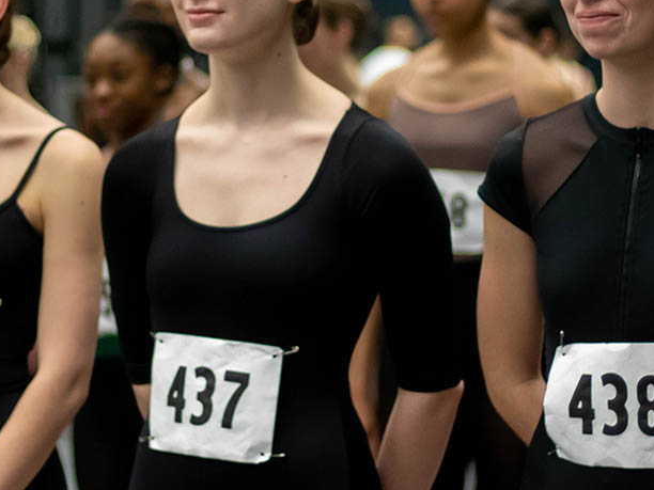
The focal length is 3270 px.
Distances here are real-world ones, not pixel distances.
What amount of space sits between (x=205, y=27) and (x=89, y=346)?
0.66 metres

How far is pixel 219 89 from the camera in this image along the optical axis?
402 centimetres

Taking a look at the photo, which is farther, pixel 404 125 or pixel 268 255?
pixel 404 125

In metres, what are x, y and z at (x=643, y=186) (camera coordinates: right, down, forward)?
(0.35, -0.07, 3.62)

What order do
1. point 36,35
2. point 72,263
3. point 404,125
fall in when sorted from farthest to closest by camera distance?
point 36,35
point 404,125
point 72,263

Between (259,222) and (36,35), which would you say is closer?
(259,222)

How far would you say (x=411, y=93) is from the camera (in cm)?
749

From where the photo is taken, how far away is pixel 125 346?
4234 millimetres

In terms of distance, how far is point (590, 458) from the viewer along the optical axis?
359 cm

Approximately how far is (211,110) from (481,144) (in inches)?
123

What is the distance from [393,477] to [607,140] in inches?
20.4

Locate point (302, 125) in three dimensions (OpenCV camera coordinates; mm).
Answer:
(-29, -145, 3949)

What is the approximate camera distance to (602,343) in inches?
142

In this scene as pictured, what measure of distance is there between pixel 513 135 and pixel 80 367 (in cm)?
79

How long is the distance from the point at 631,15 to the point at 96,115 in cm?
336

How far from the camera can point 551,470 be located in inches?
144

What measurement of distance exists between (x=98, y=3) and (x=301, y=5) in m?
10.7

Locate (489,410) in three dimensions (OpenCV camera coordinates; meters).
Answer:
(0.36, 0.36, 7.18)

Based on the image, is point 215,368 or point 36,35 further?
point 36,35

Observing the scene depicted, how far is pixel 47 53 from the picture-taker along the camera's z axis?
14.5 m

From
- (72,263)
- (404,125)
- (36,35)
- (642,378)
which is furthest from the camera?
(36,35)

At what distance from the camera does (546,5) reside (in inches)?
459

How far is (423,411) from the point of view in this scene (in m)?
3.94
